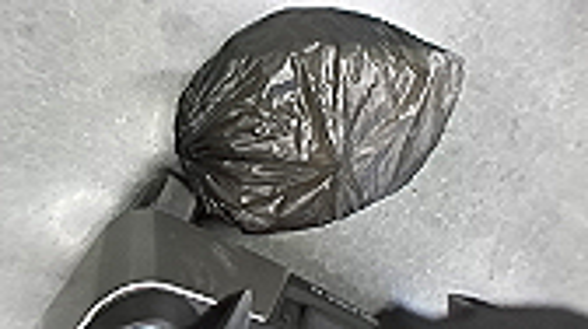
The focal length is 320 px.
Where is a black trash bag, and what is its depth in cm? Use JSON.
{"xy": [316, 103], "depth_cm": 34.8}
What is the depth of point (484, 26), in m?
0.644
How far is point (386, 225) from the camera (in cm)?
68.9
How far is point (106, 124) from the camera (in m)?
0.490
